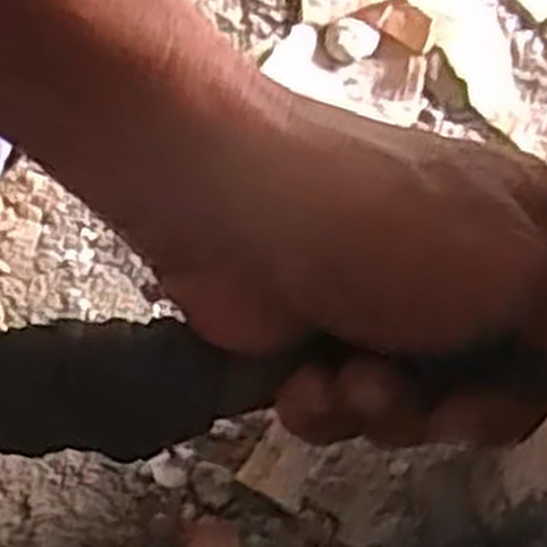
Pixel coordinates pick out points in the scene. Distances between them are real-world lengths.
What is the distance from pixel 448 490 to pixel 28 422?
0.305m

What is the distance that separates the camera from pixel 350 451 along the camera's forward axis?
53.9 cm

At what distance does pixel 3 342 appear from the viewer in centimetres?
28.6

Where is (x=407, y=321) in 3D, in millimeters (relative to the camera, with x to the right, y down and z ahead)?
(31, 12, 254)

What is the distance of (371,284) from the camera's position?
25.1 cm

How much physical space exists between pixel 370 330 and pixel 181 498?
321 mm

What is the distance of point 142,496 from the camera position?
1.812 ft

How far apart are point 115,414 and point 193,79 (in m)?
0.094

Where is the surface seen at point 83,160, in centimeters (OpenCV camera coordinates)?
(-4.6, -2.7, 26.2)

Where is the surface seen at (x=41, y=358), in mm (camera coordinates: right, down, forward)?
(-63, 23, 285)

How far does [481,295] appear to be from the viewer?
9.96 inches

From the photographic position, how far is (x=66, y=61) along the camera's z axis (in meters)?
0.248

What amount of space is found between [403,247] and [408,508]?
1.034 feet

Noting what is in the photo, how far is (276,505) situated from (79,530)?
0.106 metres

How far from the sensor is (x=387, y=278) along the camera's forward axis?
25.1cm

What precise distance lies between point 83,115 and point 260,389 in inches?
3.37

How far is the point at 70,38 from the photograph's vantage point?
24.5 centimetres

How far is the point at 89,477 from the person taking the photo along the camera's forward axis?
1.818ft
